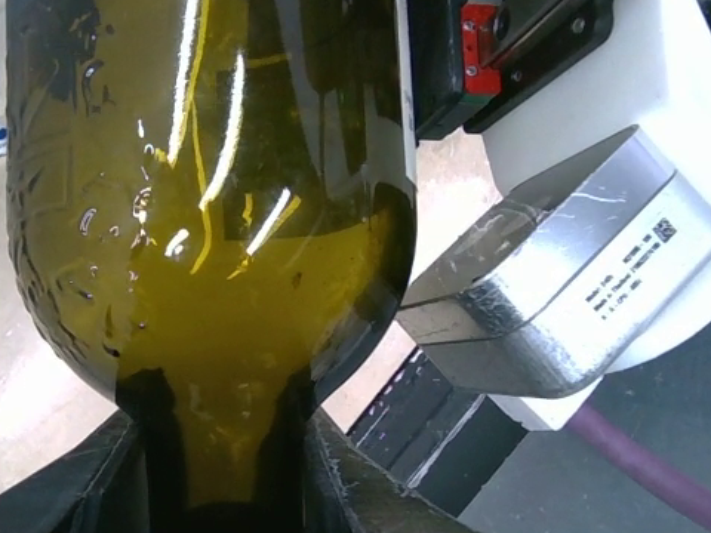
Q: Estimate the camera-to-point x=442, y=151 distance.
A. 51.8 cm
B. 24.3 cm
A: A
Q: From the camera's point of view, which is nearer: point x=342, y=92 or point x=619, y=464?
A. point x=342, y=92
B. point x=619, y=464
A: A
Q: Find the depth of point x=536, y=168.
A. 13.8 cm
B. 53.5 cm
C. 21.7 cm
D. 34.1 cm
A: A
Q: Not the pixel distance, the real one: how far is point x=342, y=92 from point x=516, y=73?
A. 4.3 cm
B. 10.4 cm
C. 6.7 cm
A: A
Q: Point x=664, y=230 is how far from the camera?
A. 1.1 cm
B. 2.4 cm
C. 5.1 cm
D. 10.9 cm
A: D
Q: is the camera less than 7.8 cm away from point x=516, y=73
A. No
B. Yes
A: A
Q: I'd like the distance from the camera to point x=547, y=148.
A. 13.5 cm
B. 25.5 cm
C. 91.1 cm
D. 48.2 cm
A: A
